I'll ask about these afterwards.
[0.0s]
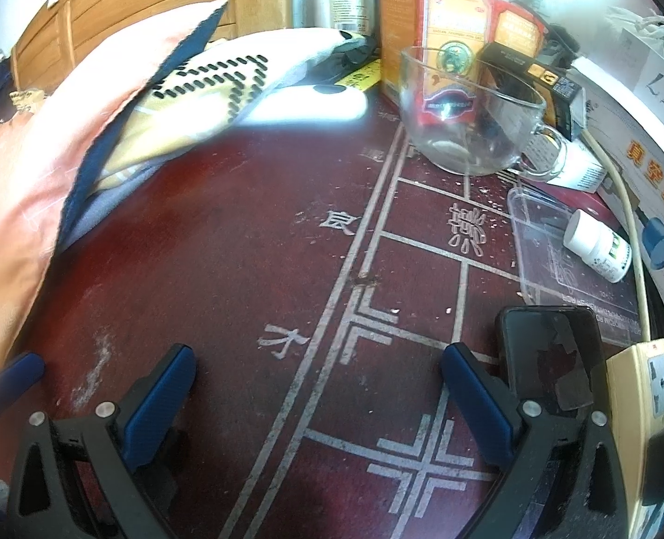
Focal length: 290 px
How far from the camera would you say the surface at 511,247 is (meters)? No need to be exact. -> 0.15
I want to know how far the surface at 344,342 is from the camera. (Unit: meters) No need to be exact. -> 0.11
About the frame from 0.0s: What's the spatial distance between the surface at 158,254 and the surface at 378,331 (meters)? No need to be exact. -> 0.12
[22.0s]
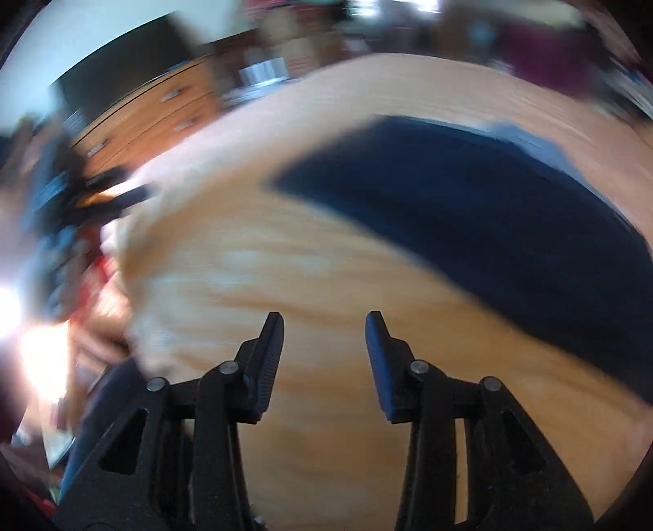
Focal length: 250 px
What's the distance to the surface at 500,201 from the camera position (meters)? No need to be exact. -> 0.21
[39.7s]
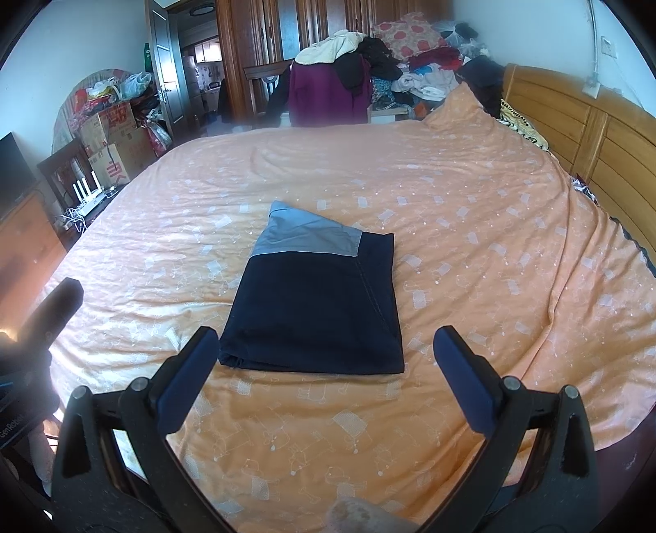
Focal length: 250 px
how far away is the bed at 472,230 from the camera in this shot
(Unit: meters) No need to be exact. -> 0.49
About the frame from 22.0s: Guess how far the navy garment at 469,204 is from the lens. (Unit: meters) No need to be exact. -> 0.22
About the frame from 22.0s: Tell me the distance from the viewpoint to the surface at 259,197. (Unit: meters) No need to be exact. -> 0.30
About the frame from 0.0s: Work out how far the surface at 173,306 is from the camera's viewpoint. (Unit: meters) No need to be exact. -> 0.12
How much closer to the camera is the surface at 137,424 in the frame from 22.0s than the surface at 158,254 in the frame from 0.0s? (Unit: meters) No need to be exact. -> 0.09
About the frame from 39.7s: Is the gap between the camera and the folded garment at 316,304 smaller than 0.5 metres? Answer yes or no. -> Yes.
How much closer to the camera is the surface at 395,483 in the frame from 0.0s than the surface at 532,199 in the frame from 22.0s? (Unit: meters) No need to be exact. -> 0.12
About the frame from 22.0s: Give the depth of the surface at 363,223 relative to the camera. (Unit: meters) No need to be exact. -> 0.23
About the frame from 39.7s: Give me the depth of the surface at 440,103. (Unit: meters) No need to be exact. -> 1.05
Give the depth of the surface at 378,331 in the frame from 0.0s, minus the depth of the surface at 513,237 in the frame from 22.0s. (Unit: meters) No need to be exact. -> -0.06
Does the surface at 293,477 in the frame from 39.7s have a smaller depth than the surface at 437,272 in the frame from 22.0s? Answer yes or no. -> No.
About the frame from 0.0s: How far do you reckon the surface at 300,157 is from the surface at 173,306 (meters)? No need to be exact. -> 0.13
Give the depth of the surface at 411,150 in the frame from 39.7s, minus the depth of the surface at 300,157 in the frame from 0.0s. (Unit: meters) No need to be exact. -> 0.64
